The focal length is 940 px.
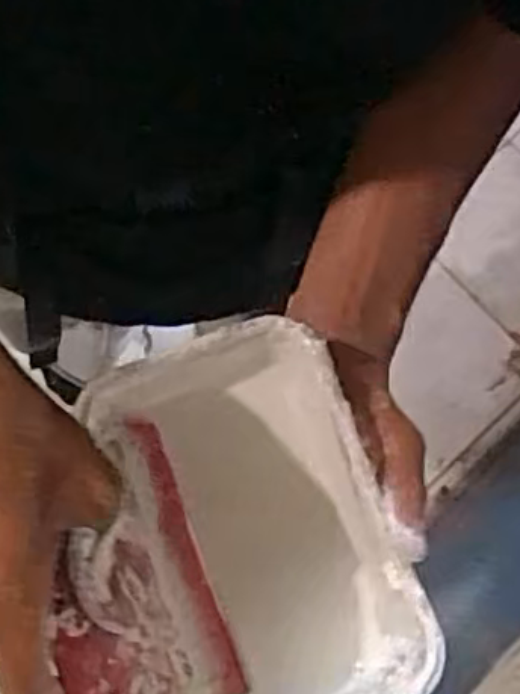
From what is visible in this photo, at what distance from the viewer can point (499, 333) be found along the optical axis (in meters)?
1.59

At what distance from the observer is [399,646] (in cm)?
42.2

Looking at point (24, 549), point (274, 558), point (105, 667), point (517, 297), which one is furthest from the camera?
point (517, 297)

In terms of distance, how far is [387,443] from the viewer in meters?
0.44

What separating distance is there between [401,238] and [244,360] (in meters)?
0.10

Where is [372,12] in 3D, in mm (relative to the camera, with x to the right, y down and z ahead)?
(62, -184, 516)

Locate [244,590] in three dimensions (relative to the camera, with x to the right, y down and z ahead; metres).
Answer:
(-0.008, 0.115, 0.456)

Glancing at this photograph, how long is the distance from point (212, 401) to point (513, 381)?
1173 millimetres

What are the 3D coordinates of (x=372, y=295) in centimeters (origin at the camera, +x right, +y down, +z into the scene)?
(5.5, -2.6, 47.5)

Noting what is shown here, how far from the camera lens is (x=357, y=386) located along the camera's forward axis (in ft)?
1.45

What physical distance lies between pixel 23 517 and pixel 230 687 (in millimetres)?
152

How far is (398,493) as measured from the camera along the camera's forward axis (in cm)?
41.0

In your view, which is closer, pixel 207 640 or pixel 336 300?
pixel 207 640

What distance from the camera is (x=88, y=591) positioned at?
0.35 m

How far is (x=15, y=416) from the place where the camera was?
1.069 feet

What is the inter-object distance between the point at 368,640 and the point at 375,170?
0.742 ft

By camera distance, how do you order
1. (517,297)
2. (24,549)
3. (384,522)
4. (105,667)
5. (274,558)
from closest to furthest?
(24,549)
(105,667)
(384,522)
(274,558)
(517,297)

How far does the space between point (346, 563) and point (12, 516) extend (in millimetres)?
182

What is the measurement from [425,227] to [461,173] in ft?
0.11

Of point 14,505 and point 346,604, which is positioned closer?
point 14,505

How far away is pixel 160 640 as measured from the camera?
1.272ft

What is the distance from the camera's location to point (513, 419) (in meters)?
1.53

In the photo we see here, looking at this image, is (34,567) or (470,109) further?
(470,109)
